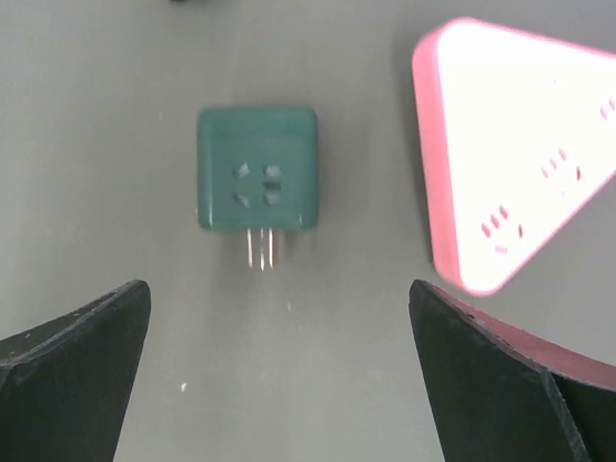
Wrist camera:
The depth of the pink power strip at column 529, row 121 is 212 mm.
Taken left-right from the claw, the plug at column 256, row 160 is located 11 mm to the left.
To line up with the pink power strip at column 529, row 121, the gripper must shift right.
